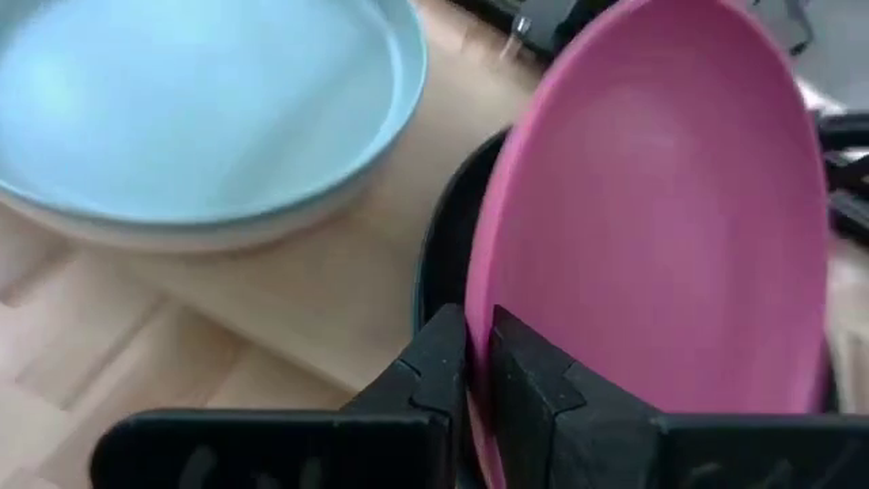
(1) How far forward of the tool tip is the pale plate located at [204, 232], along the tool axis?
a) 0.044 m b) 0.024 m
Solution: a
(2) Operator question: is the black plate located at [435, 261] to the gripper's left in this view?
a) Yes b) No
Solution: a
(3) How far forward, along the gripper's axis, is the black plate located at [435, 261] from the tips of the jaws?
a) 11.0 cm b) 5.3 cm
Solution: b
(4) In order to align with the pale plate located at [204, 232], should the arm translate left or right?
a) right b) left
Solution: b
